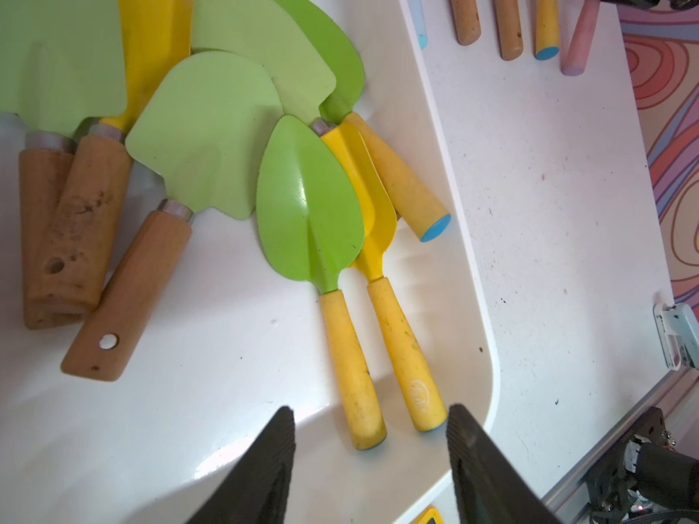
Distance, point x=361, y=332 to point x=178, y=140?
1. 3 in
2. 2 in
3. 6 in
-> 3
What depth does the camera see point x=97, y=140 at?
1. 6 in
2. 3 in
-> 1
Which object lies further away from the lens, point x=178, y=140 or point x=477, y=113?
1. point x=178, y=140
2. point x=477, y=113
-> 2
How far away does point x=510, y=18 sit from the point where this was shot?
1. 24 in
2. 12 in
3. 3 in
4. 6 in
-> 2
